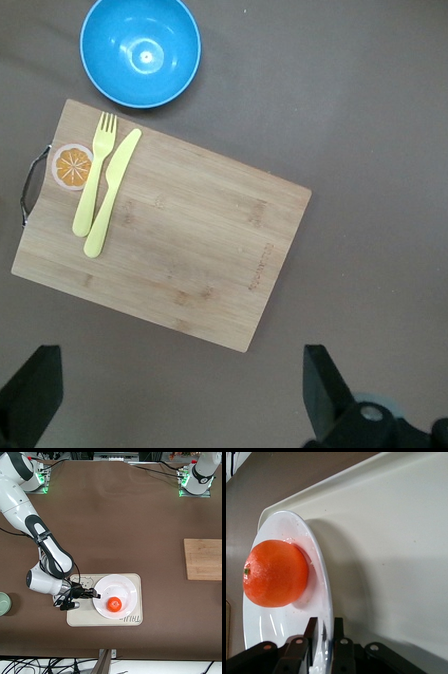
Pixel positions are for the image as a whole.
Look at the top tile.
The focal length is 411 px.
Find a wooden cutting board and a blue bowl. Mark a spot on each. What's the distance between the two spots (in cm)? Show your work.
Wooden cutting board: pixel (174, 243), depth ≈ 53.2 cm
Blue bowl: pixel (142, 45), depth ≈ 50.0 cm
Gap in the image plane ≈ 24.8 cm
Depth gap = 53.2 − 50.0 = 3.2 cm
Straight-line distance = √(gap in the image plane² + depth gap²) = √(24.8² + 3.2²) = 25.0 cm
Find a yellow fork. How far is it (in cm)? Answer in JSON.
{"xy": [94, 178], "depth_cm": 51.2}
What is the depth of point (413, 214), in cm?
55.3
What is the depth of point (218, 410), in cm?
58.0
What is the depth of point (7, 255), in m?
0.54
